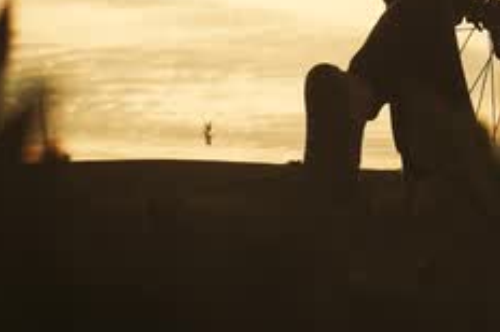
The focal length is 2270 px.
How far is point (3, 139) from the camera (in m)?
2.894
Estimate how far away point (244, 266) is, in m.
3.039
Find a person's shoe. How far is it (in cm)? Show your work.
Pixel: (332, 128)
Endpoints: (326, 65), (337, 188)
Span in pixels = √((337 − 326)² + (188 − 65)²) = 123 px
True span ≈ 24.2 cm
Distance = focal length × true span ÷ span in pixels = 2270 × 24.2 ÷ 123 = 446.6 cm
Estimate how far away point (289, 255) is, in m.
3.049
